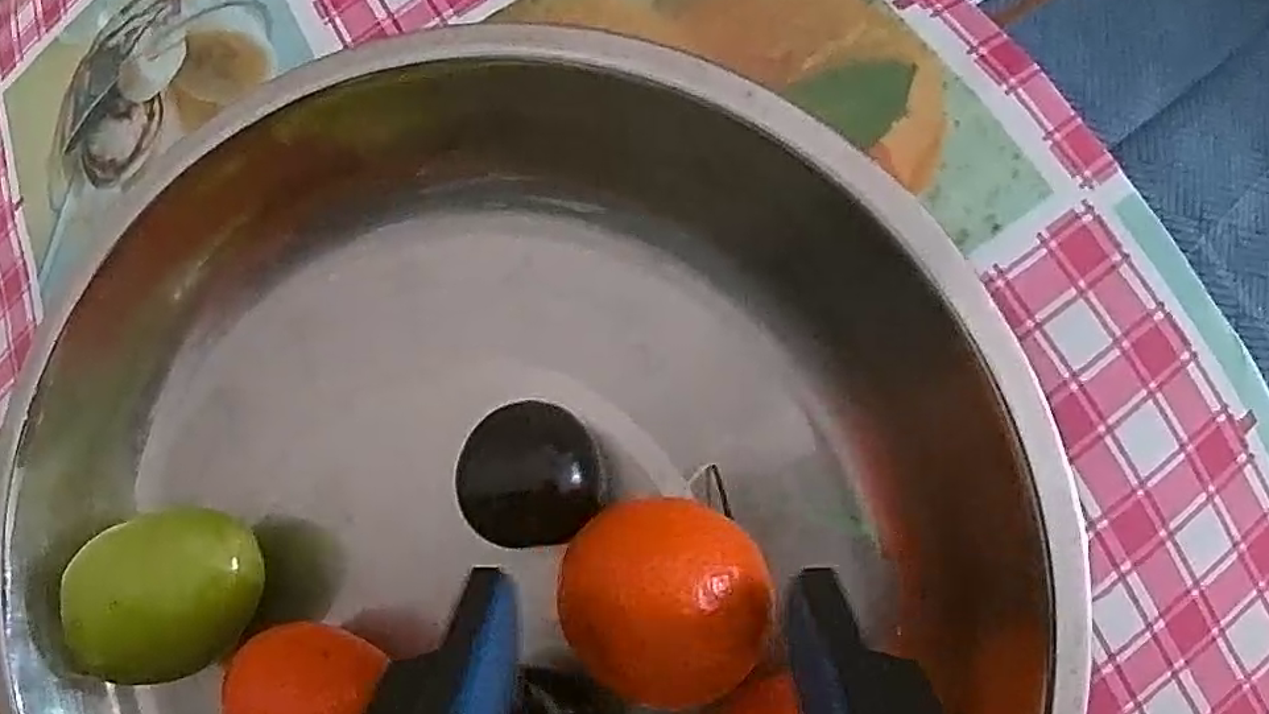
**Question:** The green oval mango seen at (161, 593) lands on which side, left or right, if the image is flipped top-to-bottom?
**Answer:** left

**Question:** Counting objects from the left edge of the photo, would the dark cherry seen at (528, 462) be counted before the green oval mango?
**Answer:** no

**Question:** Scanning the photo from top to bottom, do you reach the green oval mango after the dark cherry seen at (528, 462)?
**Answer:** yes

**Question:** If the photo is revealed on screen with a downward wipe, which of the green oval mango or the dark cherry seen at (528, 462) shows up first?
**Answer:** the dark cherry

